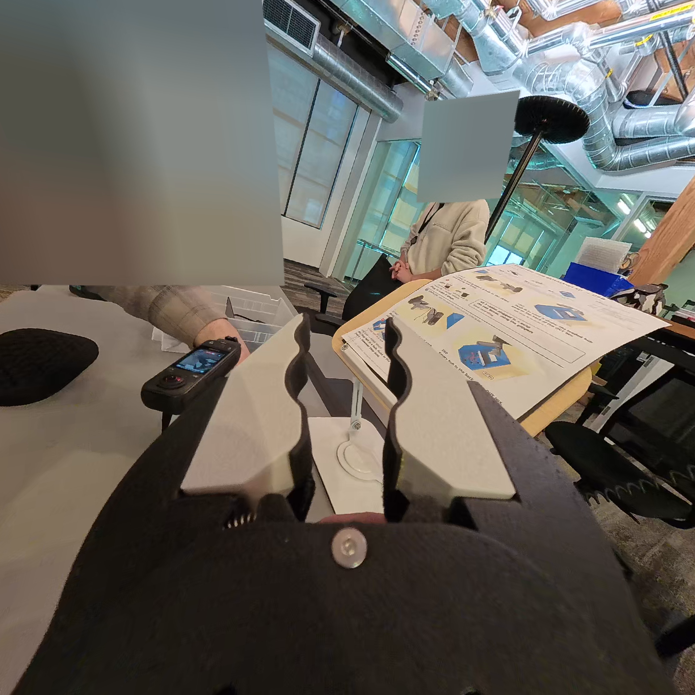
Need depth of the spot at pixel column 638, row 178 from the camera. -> 302.9 centimeters.
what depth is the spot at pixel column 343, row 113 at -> 476.2 centimeters.
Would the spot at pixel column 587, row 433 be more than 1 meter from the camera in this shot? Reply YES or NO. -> YES.
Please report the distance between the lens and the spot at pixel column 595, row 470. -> 127.9 centimeters.
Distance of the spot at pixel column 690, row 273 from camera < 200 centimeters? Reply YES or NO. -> NO.
